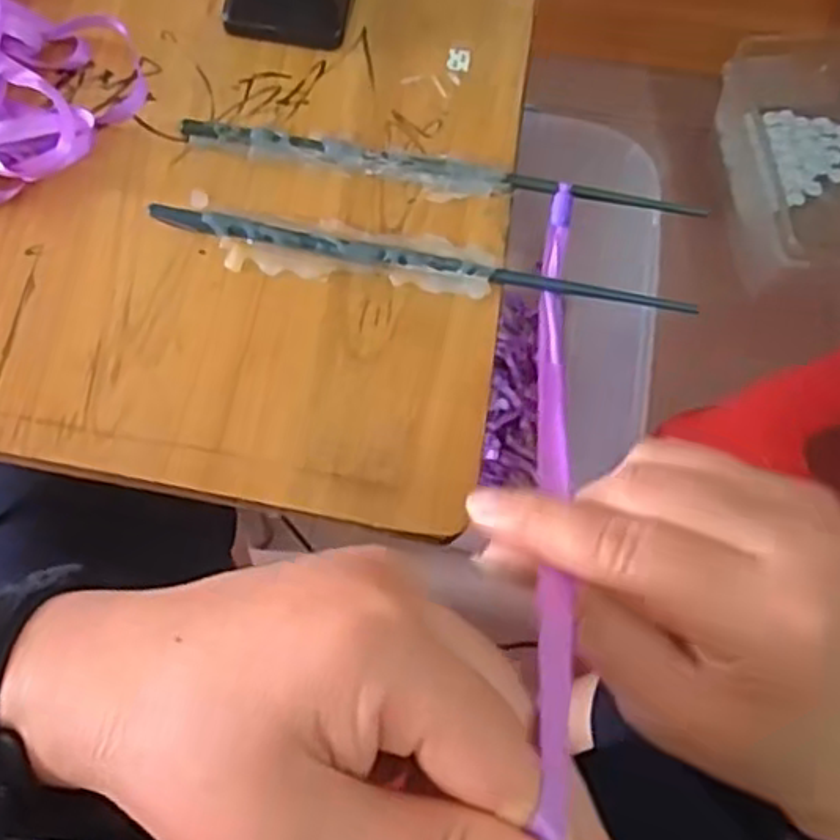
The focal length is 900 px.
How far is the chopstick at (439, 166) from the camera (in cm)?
40.8
